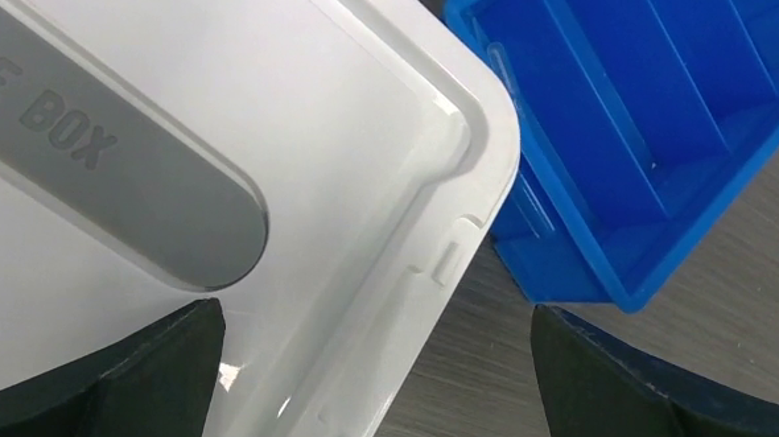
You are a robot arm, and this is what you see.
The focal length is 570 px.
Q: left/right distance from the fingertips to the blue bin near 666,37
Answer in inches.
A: 7.7in right to line up with the blue bin near 666,37.
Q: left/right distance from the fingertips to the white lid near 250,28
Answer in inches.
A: 1.4in left to line up with the white lid near 250,28.
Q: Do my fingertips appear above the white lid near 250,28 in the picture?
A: No.
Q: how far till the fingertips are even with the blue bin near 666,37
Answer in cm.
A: 27.2cm from the fingertips.
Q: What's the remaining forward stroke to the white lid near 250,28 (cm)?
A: That'd be 7.5cm.
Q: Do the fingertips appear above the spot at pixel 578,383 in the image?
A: Yes.
